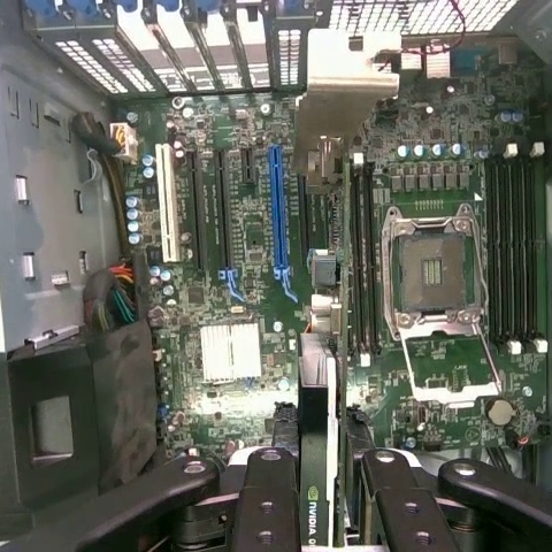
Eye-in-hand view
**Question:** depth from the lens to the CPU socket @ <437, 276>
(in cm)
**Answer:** Roughly 34.9 centimeters.

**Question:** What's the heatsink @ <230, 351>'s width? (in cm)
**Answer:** Looks like 4.4 centimeters.

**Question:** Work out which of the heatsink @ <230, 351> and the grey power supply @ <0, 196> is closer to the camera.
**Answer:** The grey power supply, it seems.

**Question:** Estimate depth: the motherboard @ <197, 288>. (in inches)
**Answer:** Somewhere near 13.7 inches.

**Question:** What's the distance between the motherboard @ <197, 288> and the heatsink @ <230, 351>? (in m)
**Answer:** Just about 0.055 meters.

